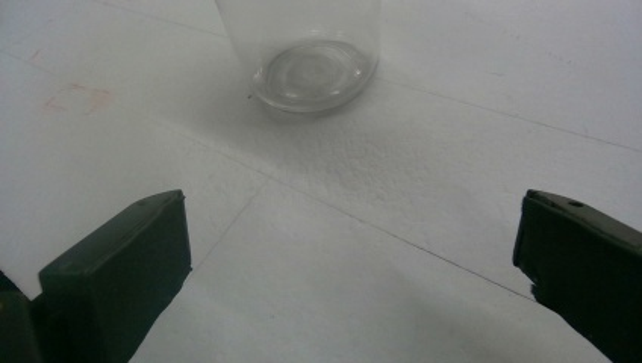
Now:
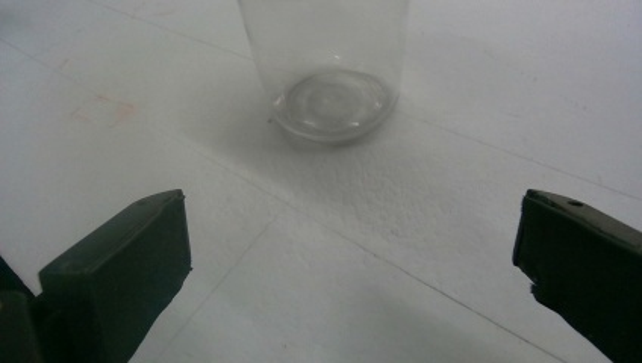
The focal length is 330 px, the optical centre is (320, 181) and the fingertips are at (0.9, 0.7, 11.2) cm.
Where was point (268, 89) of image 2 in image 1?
[246, 65]
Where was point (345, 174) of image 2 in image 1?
[328, 143]
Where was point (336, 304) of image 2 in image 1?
[323, 271]
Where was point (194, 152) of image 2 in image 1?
[173, 132]
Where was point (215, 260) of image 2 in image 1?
[199, 238]
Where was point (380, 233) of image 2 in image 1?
[366, 199]
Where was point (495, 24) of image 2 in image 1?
out of view
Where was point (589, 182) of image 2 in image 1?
[575, 134]
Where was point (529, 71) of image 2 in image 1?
[511, 30]
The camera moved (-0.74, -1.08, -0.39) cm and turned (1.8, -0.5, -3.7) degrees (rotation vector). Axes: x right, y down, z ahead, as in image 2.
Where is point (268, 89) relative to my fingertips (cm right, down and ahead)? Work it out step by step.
Same point in image 1: (246, 65)
Lens distortion: small
Corrected for the turn = (246, 65) rotated by (-1.8, 0.5, 3.7) degrees = (257, 72)
Shift in y = 72 - 89 = -17 px
Pixels from centre = 72 - 181 = -109 px
Depth = (focal length * move down - pixels from centre * move ahead) / shift = (330 * (-1.08) - (-109) * (-0.39)) / (-17) = (-356.4 - 42.51) / (-17) = -398.91 / (-17) = 23.5 cm
Right of the camera = (x - centre x) * depth / focal length = (268 - 320) * 23.5 / 330 = -3.7 cm
Down from the camera = (y - centre y) * depth / focal length = (89 - 181) * 23.5 / 330 = -6.6 cm
From the fingertips = (right, down, depth) - fingertips = (-3.7, -6.6, 23.5) - (0.9, 0.7, 11.2) = (-4.6, -7.3, 12.3) cm
Is that point where the fingertips would close? no
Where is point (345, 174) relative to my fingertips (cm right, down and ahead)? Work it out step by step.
Same point in image 1: (328, 143)
Lens distortion: small
Corrected for the turn = (328, 143) rotated by (-1.8, 0.5, 3.7) degrees = (333, 154)
Shift in y = 154 - 174 = -20 px
Pixels from centre = 154 - 181 = -27 px
Depth = (focal length * move down - pixels from centre * move ahead) / shift = (330 * (-1.08) - (-27) * (-0.39)) / (-20) = (-356.4 - 10.53) / (-20) = -366.93 / (-20) = 18.3 cm
Right of the camera = (x - centre x) * depth / focal length = (345 - 320) * 18.3 / 330 = 1.4 cm
Down from the camera = (y - centre y) * depth / focal length = (174 - 181) * 18.3 / 330 = -0.4 cm
From the fingertips = (right, down, depth) - fingertips = (1.4, -0.4, 18.3) - (0.9, 0.7, 11.2) = (0.5, -1.1, 7.1) cm
Is that point where the fingertips would close? no
